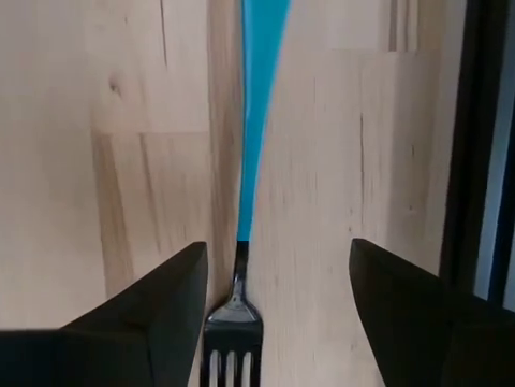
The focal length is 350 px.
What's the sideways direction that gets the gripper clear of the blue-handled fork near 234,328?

right

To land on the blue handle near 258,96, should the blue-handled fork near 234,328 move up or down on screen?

up

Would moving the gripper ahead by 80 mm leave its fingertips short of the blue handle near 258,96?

no

